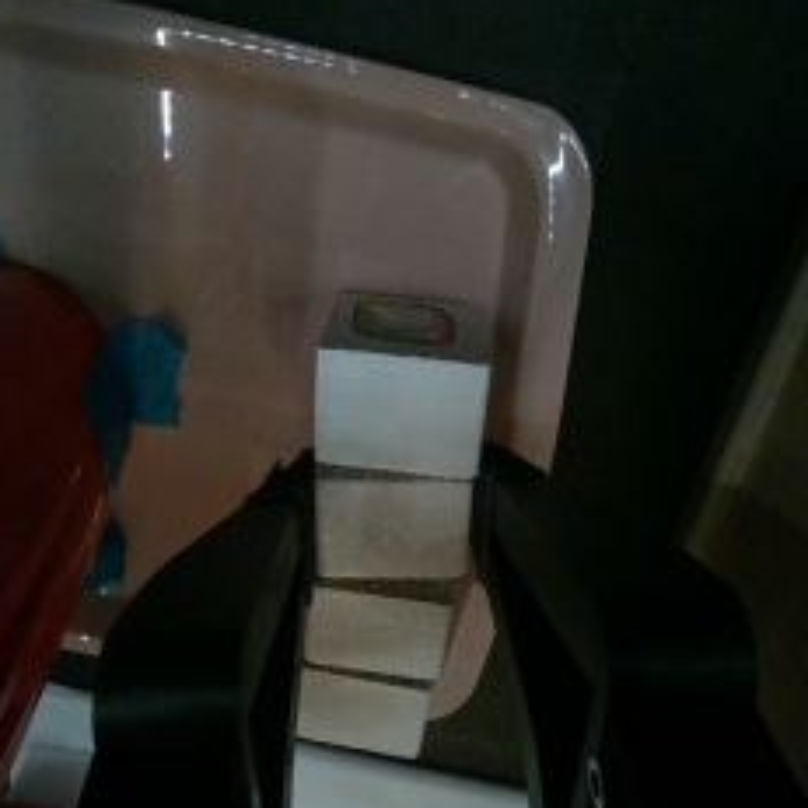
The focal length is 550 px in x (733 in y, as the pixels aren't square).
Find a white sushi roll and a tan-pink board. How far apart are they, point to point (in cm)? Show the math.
White sushi roll: pixel (404, 397), depth ≈ 11.9 cm
Tan-pink board: pixel (299, 134), depth ≈ 13.7 cm
Gap in the image plane ≈ 5.5 cm
Depth gap = 13.7 − 11.9 = 1.8 cm
Straight-line distance = √(gap in the image plane² + depth gap²) = √(5.5² + 1.8²) = 5.8 cm
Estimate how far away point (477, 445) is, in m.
0.122
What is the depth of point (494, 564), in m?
0.121
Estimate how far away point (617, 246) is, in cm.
14.1
